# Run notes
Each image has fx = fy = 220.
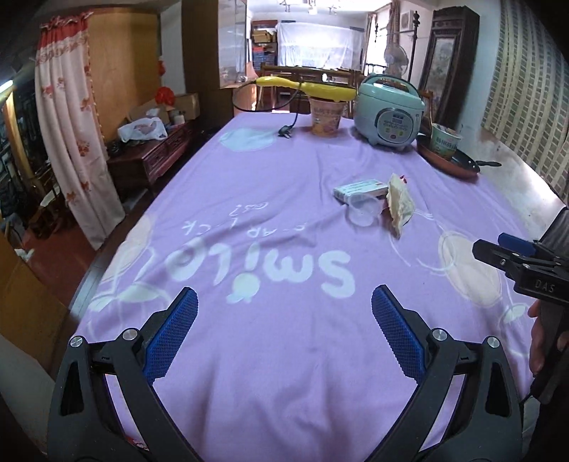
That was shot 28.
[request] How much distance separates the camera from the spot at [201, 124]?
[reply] about 2.128 m
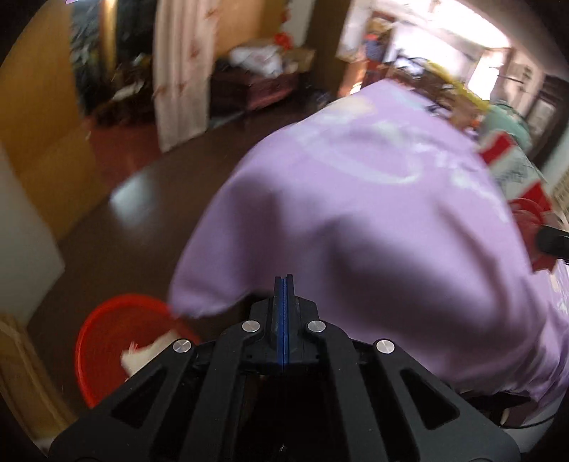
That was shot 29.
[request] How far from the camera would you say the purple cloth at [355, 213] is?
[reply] about 0.121 m
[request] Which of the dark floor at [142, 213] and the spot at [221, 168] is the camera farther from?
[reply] the spot at [221, 168]
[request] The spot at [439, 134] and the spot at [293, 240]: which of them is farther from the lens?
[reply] the spot at [439, 134]
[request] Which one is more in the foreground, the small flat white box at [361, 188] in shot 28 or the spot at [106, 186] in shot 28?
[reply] the small flat white box at [361, 188] in shot 28
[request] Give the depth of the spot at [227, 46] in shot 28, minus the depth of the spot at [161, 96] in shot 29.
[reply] 0.618 m
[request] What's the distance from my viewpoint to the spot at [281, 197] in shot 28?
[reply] about 0.367 m
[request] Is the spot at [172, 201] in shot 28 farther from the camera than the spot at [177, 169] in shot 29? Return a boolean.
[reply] false
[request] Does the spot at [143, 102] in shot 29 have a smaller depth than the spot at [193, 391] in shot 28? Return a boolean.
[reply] false
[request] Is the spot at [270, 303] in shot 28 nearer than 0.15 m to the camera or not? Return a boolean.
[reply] false
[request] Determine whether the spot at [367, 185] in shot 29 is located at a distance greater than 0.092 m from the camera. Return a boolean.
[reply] true
